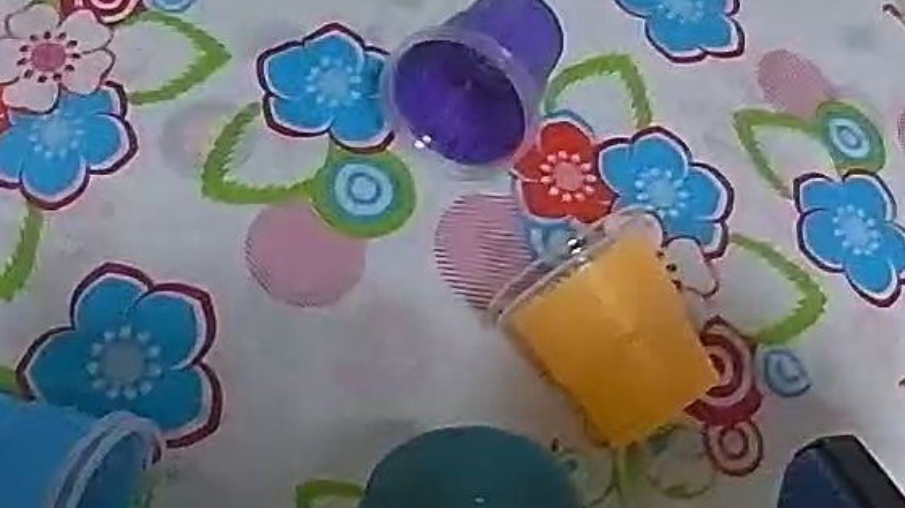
Supposing the image were spun a quarter turn twice, would the blue cup located at <44, 495> lie to the left or right of the orange cup located at <611, 342>? -> right
Suppose a toss meant for the orange cup located at <611, 342> hit the blue cup located at <44, 495> instead. Did it go wide to the right or left of the target, as seen by the camera? -> left
Treating the picture as a map oriented with south at the top, which is further south: the orange cup located at <611, 342> or the blue cup located at <44, 495>? -> the orange cup
